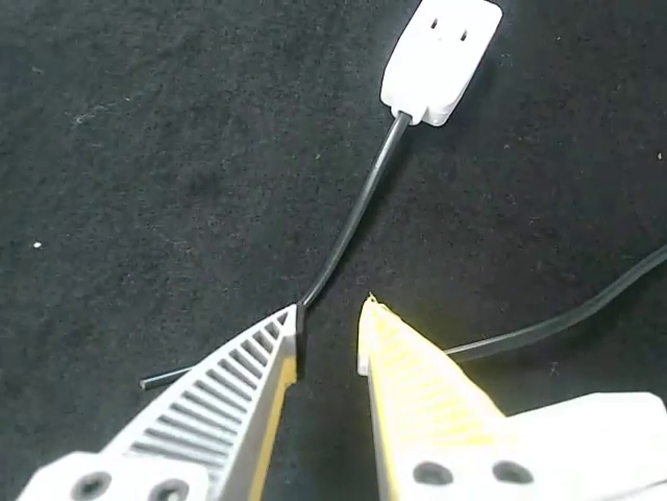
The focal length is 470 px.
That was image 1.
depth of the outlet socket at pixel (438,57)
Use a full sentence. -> The distance between the camera and the outlet socket at pixel (438,57) comes out to 17.3 centimeters.
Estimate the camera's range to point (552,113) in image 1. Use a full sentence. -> The distance from the camera to point (552,113) in image 1 is 18.7 centimeters.
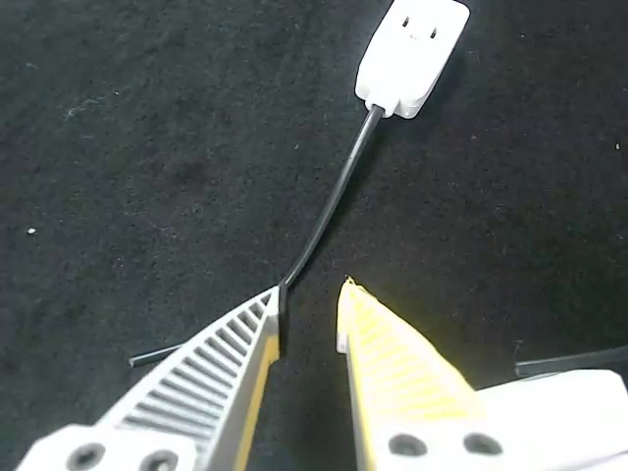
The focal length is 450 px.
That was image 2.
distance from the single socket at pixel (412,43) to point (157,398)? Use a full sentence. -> As the crow flies, the single socket at pixel (412,43) to point (157,398) is 15.4 centimeters.
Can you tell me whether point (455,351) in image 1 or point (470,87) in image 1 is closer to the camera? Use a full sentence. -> Comparing point (455,351) in image 1 with point (470,87) in image 1, the nearer to the camera is point (455,351) in image 1.
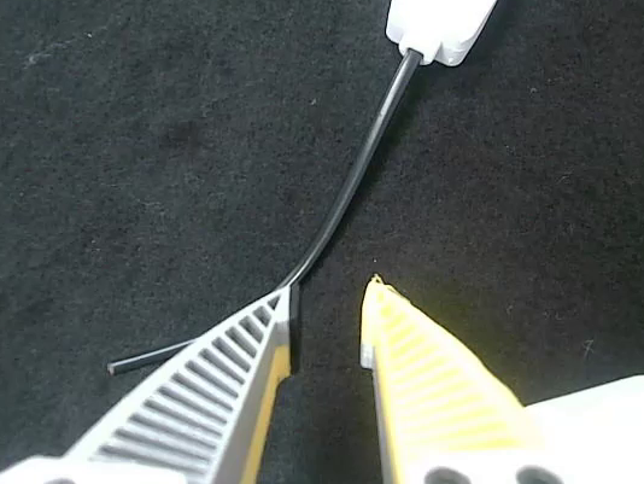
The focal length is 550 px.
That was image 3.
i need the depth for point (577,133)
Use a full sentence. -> The camera depth at point (577,133) is 17.5 centimeters.
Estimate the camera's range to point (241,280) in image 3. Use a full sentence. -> The camera sees point (241,280) in image 3 at a depth of 15.9 centimeters.
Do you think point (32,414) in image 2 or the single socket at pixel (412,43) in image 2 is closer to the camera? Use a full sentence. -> Of point (32,414) in image 2 and the single socket at pixel (412,43) in image 2, the lower depth value goes to point (32,414) in image 2.
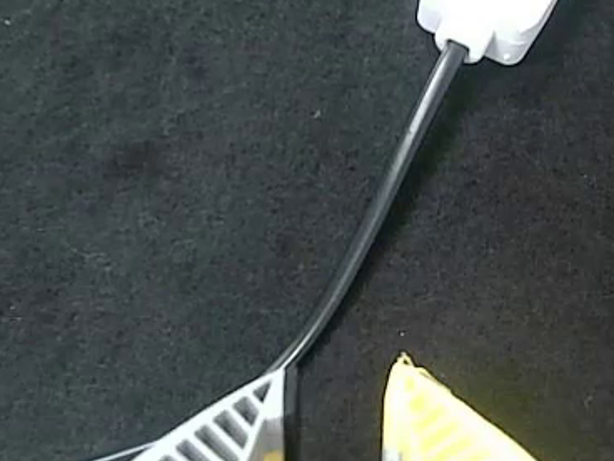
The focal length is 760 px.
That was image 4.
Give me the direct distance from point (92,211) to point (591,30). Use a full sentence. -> Taking depth into account, point (92,211) and point (591,30) are 12.6 centimeters apart.
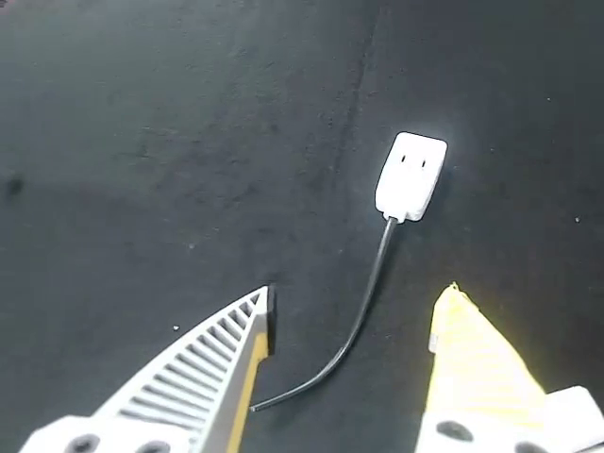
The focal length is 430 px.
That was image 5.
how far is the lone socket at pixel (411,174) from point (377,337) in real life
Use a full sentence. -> The direct distance between point (377,337) and the lone socket at pixel (411,174) works out to 9.1 centimeters.
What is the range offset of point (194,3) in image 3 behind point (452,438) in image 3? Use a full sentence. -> Relative to point (452,438) in image 3, point (194,3) in image 3 is further back by 9.6 centimeters.
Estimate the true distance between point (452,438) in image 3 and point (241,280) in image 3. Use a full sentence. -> A string stretched from point (452,438) in image 3 to point (241,280) in image 3 would measure 8.8 centimeters.
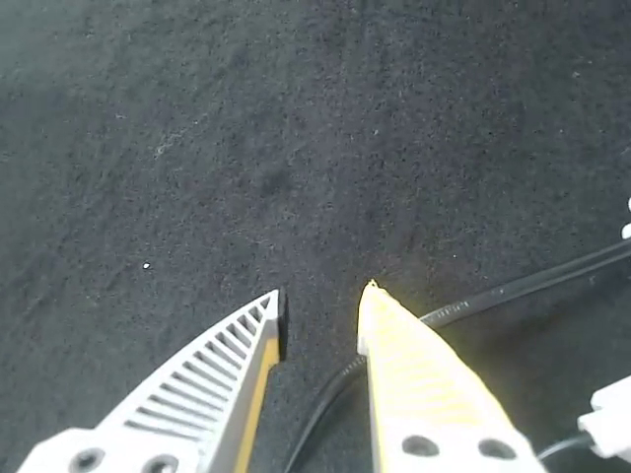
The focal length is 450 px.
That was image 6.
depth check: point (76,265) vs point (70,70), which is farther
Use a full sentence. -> From the camera's viewpoint, the farther of point (76,265) and point (70,70) is point (70,70).
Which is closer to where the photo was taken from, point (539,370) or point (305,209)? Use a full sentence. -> Looking at point (539,370) and point (305,209), what sits nearer the lens is point (539,370).
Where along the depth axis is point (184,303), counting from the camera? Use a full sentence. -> In this image, the depth of point (184,303) is roughly 16.9 centimeters.
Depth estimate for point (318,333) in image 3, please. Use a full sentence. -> Point (318,333) in image 3 sits 15.6 centimeters from the camera.
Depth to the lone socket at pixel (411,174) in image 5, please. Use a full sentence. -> The distance from the camera to the lone socket at pixel (411,174) in image 5 is 24.0 centimeters.
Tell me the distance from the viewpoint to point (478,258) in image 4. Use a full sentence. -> The range from the camera to point (478,258) in image 4 is 16.6 centimeters.
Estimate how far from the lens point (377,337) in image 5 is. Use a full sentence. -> Seen from the camera, point (377,337) in image 5 lies at a depth of 22.3 centimeters.
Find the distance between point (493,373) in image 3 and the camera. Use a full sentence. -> Point (493,373) in image 3 is at a depth of 15.6 centimeters.
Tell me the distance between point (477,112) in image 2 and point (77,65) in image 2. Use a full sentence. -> The distance separating point (477,112) in image 2 and point (77,65) in image 2 is roughly 16.7 centimeters.
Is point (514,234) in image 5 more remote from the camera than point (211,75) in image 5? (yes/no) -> No
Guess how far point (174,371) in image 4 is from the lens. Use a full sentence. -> The distance between the camera and point (174,371) in image 4 comes out to 15.7 centimeters.
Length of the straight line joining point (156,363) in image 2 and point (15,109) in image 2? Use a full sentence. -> A straight line from point (156,363) in image 2 to point (15,109) in image 2 would be 11.7 centimeters long.
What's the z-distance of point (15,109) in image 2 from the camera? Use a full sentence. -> Relative to the camera, point (15,109) in image 2 sits at a depth of 17.8 centimeters.
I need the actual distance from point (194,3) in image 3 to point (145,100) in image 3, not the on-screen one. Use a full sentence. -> Point (145,100) in image 3 lies at a distance from point (194,3) in image 3 of about 3.9 centimeters.
